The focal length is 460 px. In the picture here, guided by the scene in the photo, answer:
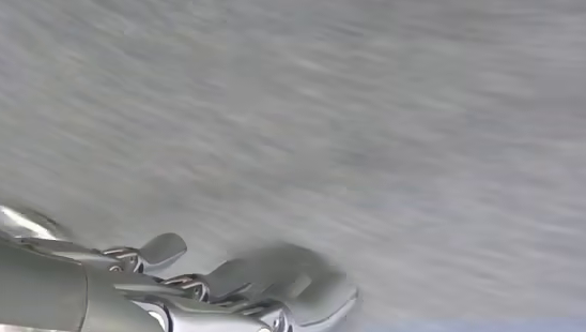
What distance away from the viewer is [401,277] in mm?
1069

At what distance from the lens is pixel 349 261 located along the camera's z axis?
41.97 inches

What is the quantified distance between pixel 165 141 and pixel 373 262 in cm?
53.7

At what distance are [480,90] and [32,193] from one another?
1039 mm

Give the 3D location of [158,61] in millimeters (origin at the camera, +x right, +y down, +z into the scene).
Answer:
(-272, -211, 906)

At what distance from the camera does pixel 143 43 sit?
892 millimetres

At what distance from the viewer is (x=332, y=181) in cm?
98.2

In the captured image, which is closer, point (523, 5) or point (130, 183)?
point (523, 5)

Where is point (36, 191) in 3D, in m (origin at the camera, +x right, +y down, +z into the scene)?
(-0.648, 0.064, 1.091)

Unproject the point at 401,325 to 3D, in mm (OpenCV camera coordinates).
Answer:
(253, 378, 1128)

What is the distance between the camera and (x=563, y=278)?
3.337ft

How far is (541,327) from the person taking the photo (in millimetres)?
1078

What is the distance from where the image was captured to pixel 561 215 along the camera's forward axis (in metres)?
0.95

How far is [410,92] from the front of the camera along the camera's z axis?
0.88m

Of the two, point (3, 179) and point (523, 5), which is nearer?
point (523, 5)

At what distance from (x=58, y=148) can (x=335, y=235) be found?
67.3 centimetres

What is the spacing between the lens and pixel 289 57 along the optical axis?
87.5 cm

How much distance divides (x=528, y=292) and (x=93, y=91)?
1.03 m

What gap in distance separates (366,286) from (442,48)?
0.55 metres

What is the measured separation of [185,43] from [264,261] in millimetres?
533
